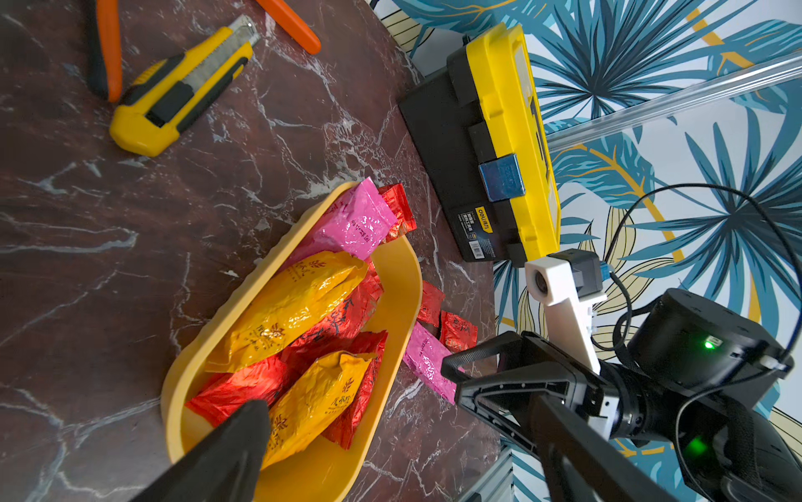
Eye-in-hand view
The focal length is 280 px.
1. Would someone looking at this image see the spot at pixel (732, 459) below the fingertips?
yes
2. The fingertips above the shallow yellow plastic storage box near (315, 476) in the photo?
yes
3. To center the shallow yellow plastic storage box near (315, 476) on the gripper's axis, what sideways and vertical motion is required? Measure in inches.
2.7 inches to the left and 6.6 inches down
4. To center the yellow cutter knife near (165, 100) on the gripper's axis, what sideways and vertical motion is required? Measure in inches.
6.3 inches to the left and 3.4 inches up
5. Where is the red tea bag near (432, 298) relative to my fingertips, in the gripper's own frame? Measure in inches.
2.0 inches to the right, 6.8 inches down and 11.6 inches forward
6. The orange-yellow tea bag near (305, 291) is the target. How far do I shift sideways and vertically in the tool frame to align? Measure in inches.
2.5 inches to the left and 0.9 inches down
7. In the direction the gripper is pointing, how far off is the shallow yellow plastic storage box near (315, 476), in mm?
63 millimeters
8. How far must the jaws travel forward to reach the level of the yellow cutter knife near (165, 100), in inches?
6.0 inches
